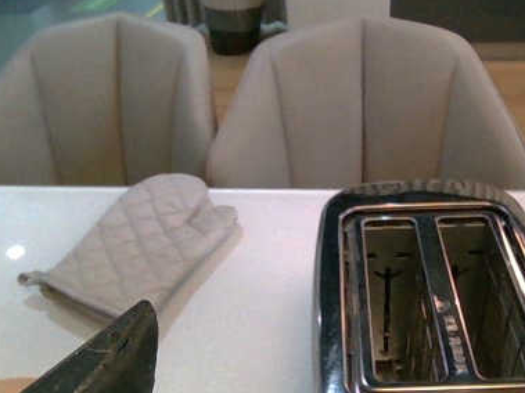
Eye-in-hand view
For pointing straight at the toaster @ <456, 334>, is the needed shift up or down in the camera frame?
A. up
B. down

B

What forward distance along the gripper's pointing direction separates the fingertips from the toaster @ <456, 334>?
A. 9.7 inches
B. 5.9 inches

B

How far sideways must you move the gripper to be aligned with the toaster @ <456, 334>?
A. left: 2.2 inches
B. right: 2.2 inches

B

